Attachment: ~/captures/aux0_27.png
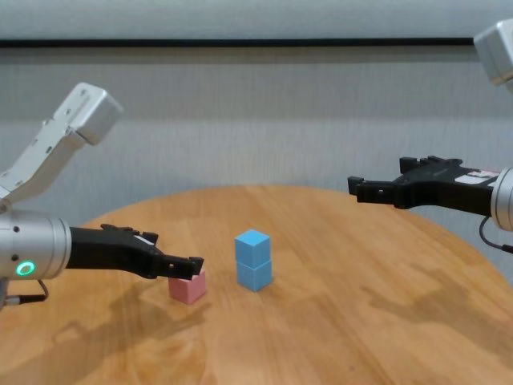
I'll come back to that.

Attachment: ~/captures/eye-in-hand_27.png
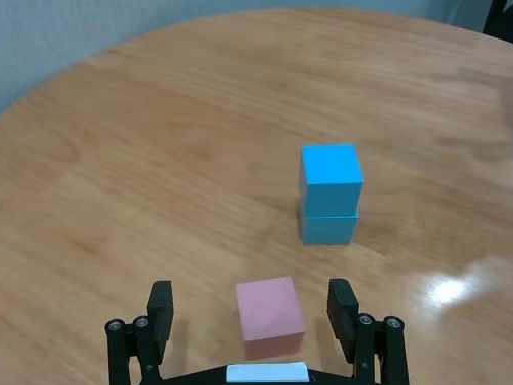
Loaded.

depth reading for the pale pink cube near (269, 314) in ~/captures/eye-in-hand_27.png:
7.8 inches.
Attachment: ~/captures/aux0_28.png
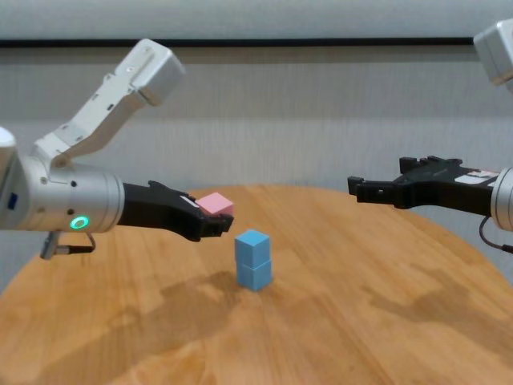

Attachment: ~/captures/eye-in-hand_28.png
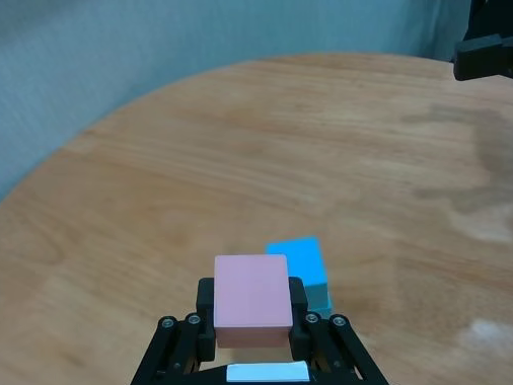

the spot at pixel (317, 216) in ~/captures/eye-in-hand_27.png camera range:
9.2 inches.
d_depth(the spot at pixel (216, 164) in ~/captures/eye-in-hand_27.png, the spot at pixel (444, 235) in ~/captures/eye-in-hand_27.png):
1.6 inches.
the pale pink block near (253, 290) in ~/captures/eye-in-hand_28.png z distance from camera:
6.1 inches.
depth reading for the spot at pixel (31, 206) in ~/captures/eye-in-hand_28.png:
14.0 inches.
